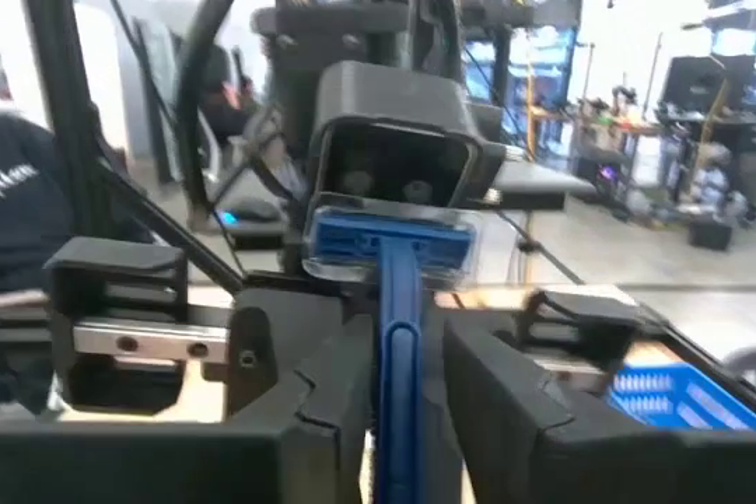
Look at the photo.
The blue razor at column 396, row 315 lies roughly 1.1 cm from the fingertips.
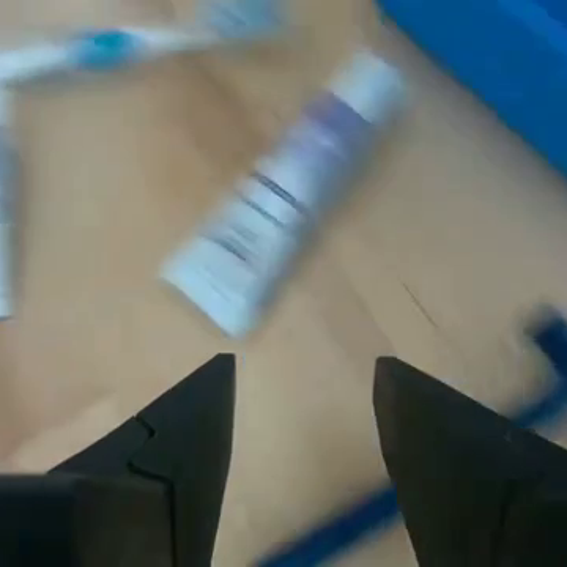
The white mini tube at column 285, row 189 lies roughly 7.4 cm from the fingertips.
